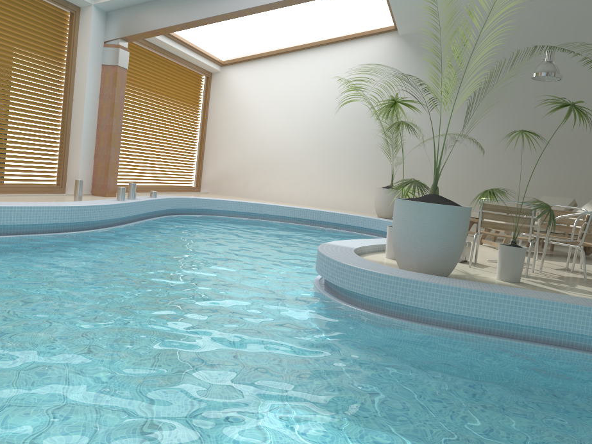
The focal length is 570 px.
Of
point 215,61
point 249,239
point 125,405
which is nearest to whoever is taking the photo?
point 125,405

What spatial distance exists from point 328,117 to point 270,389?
1137 centimetres

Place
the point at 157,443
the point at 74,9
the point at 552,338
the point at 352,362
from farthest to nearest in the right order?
1. the point at 74,9
2. the point at 552,338
3. the point at 352,362
4. the point at 157,443

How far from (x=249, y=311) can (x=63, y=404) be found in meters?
1.91

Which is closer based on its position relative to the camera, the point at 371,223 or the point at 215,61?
the point at 371,223

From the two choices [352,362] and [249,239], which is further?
[249,239]

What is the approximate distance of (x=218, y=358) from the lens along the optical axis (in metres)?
3.04

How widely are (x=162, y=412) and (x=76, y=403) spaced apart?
349mm

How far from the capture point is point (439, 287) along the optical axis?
13.8 ft

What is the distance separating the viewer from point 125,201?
8142 millimetres

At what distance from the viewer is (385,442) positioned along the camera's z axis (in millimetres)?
2289

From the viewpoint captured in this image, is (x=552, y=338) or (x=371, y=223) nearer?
(x=552, y=338)

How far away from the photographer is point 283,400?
2589 millimetres

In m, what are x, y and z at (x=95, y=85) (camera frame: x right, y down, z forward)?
(-3.31, -2.27, 9.35)

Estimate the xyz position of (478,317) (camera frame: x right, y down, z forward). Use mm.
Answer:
(1357, 712, 4248)

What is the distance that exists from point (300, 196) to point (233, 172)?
182 centimetres

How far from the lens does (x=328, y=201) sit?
44.8ft

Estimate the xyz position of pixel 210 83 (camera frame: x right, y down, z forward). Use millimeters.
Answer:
(-2151, -3475, 14173)

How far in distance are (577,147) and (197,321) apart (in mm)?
11038

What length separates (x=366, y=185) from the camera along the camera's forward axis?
1339 cm

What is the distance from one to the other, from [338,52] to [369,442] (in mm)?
12159

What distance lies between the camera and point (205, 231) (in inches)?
333

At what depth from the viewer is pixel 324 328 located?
389cm
